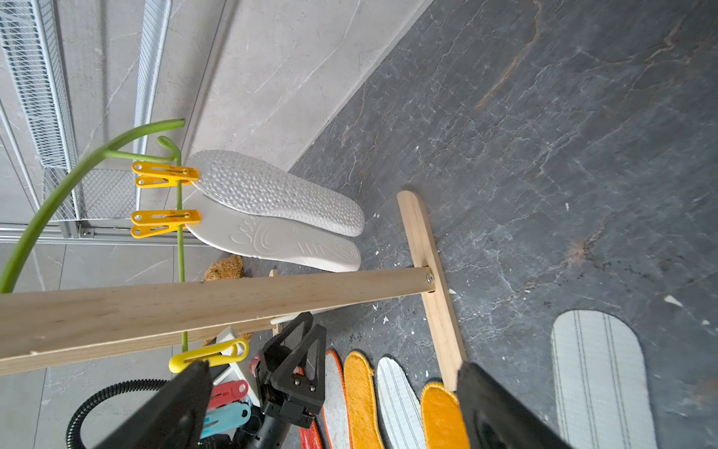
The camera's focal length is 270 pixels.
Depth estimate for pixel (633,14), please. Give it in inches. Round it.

9 in.

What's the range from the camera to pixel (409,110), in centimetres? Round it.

38 cm.

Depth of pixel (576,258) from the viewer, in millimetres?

246 mm.

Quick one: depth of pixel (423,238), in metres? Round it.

0.34 m.

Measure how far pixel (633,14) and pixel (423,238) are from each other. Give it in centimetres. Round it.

24 cm.

